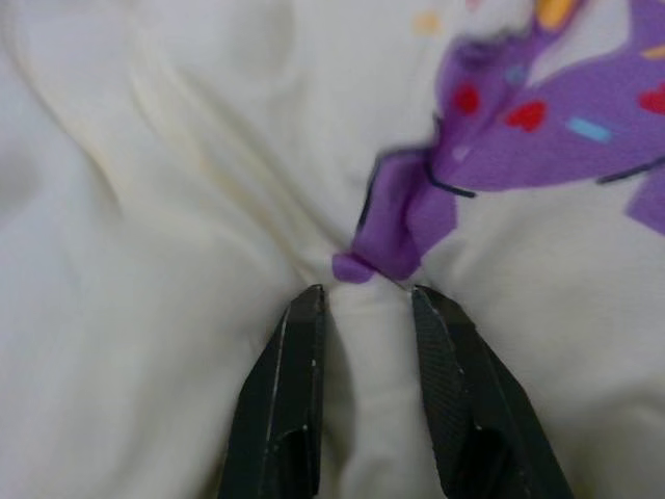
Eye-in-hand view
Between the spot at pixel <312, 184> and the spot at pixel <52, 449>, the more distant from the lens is the spot at pixel <312, 184>.
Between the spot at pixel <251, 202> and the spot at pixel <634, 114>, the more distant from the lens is the spot at pixel <251, 202>.
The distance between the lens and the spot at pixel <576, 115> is 8 centimetres.
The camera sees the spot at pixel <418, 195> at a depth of 10 centimetres.
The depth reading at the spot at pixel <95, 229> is 9 centimetres.
